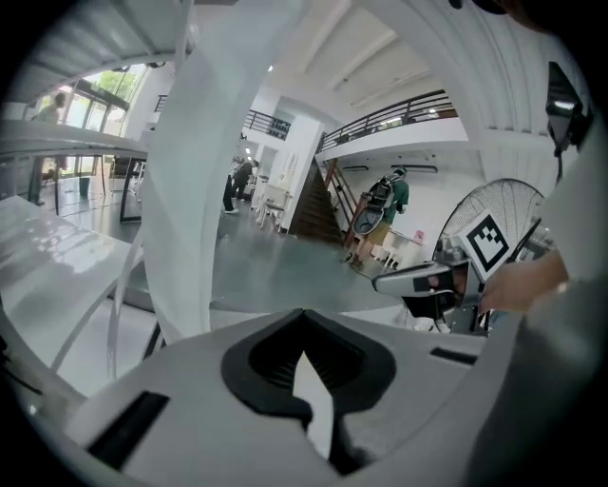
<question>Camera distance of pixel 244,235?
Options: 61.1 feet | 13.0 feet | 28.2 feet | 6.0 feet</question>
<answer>6.0 feet</answer>
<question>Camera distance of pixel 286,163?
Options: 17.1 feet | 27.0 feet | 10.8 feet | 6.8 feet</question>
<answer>10.8 feet</answer>
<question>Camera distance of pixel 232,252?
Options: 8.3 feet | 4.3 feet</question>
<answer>4.3 feet</answer>
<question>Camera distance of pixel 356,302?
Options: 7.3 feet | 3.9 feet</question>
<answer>3.9 feet</answer>
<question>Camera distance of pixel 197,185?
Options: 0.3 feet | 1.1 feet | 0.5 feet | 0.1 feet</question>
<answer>1.1 feet</answer>
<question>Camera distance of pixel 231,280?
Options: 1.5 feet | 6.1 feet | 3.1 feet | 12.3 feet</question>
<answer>3.1 feet</answer>
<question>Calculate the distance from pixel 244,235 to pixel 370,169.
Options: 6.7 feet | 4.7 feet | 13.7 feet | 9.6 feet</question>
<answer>13.7 feet</answer>
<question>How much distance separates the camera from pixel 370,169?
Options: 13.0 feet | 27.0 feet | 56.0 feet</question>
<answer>13.0 feet</answer>
